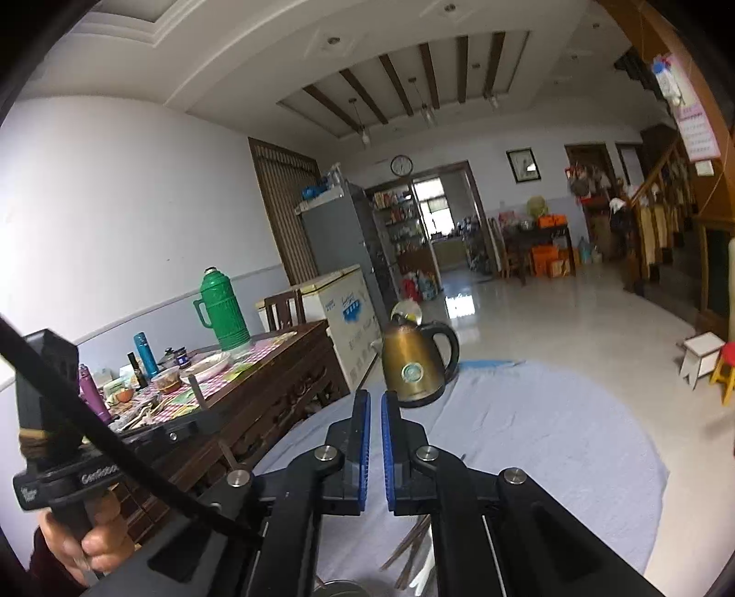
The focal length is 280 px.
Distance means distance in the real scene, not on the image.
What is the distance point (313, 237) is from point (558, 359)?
277.4cm

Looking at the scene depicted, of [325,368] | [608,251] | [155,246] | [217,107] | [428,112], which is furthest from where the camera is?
[608,251]

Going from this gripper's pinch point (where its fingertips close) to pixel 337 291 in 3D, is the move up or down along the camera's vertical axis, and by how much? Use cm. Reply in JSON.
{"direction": "up", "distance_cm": 28.1}

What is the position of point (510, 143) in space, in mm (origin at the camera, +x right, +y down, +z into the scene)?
(2279, -2947, 3543)

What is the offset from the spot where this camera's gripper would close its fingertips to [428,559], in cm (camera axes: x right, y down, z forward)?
(7.8, 29.6, 15.7)

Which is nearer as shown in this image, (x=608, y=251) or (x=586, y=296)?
(x=586, y=296)

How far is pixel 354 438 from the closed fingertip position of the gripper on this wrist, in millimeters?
40

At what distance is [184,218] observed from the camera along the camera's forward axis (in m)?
1.580

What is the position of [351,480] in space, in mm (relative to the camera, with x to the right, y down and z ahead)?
(-6, 45, 72)

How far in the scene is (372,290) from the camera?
3113 mm

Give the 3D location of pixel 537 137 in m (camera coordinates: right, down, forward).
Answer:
(2.752, -3.092, 3.339)

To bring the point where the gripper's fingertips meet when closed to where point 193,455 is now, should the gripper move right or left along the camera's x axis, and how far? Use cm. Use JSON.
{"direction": "left", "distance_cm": 38.5}

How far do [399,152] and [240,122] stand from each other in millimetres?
2820

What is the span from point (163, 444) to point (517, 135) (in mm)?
5235

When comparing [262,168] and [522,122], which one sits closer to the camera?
[262,168]

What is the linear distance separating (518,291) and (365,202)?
2307mm

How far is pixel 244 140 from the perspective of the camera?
2.277 meters

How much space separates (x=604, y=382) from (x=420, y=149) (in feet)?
14.153

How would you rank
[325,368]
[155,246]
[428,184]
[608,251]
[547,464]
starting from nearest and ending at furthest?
1. [547,464]
2. [325,368]
3. [155,246]
4. [608,251]
5. [428,184]

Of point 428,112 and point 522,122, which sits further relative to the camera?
point 522,122

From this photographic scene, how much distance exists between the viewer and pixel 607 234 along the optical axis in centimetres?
314.7

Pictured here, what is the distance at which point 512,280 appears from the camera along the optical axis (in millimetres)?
3942

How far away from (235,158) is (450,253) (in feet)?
12.736

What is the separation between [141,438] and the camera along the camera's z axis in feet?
0.373

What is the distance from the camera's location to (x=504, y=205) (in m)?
3.967

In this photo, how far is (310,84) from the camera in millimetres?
1935

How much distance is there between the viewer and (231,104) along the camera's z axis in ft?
5.687
